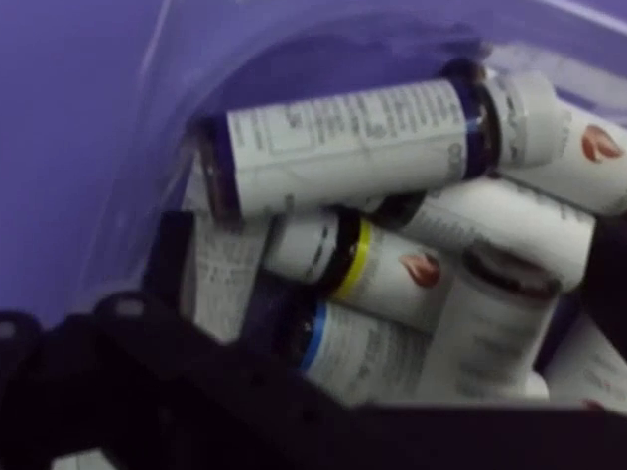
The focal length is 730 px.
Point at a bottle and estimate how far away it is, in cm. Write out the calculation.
Location: (301, 154)
Edge pixels: (204, 170), (557, 115)
Span in the image = √((557 - 204)² + (170 - 115)²) = 357 px
Physical span ≈ 7.8 cm
Distance from the camera = focal length · physical span / span in the image = 730 · 7.8 / 357 = 15.9 cm
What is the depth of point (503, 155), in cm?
16.1
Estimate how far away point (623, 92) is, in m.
0.204
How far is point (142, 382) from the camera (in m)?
0.102
